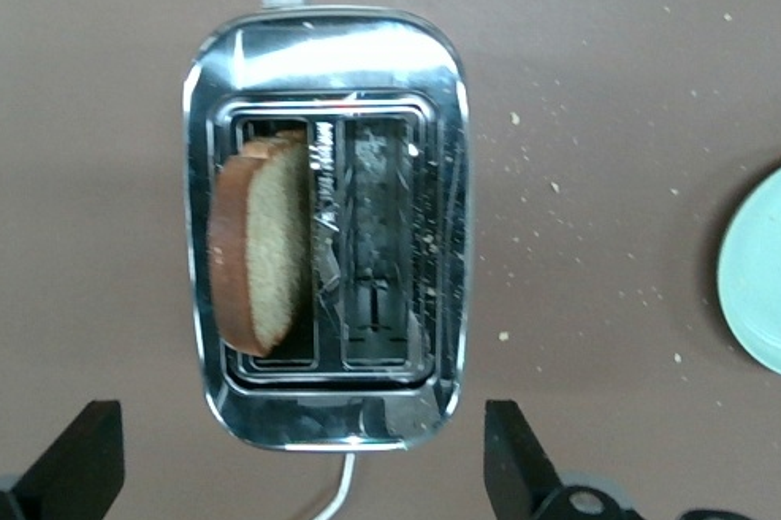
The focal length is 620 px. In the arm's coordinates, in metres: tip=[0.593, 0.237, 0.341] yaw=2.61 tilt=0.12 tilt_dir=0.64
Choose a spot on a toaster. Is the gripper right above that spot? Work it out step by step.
Toaster: at (365, 373)
Where the gripper would land: (338, 237)
Offset right in the image ≈ 0.013 m
Offset up in the image ≈ -0.078 m
Image right, in the arm's axes = (cos(yaw), sin(yaw)) = (cos(2.61), sin(2.61)) = (-0.862, 0.507)
Image up, in the arm's axes = (-sin(yaw), cos(yaw)) = (-0.507, -0.862)
Move = offset right × image right + offset up × image up = 0.013 × (-0.862, 0.507) + (-0.078) × (-0.507, -0.862) = (0.028, 0.074) m
New position = tip + move = (0.593, 0.237) + (0.028, 0.074) = (0.621, 0.311) m
Length of the move = √(0.028² + 0.074²) = 0.079 m
Lined up (within 0.02 m)? 0.079 ≥ 0.02, so no
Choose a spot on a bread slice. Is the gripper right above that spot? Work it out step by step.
Bread slice: at (260, 222)
Where the gripper would land: (338, 237)
Offset right in the image ≈ -0.036 m
Offset up in the image ≈ 0.016 m
Image right, in the arm's axes = (cos(yaw), sin(yaw)) = (cos(2.61), sin(2.61)) = (-0.862, 0.507)
Image up, in the arm's axes = (-sin(yaw), cos(yaw)) = (-0.507, -0.862)
Move = offset right × image right + offset up × image up = -0.036 × (-0.862, 0.507) + 0.016 × (-0.507, -0.862) = (0.023, -0.032) m
New position = tip + move = (0.593, 0.237) + (0.023, -0.032) = (0.616, 0.205) m
Length of the move = √(0.023² + (-0.032)²) = 0.039 m
Lined up (within 0.02 m)? 0.039 ≥ 0.02, so no
